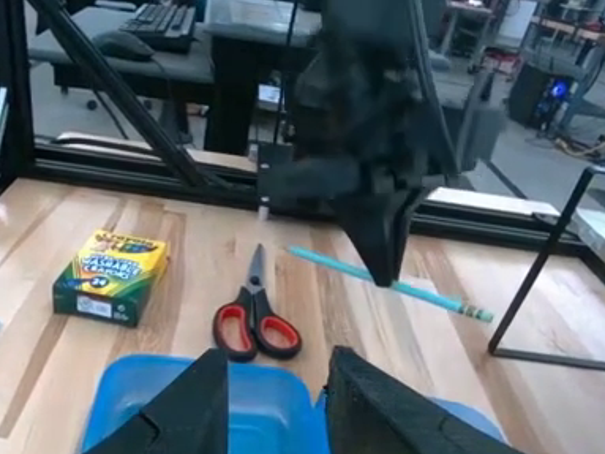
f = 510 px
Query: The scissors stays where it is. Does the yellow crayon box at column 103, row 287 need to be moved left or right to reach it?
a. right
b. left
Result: a
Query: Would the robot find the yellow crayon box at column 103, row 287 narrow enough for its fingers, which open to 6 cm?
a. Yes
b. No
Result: b
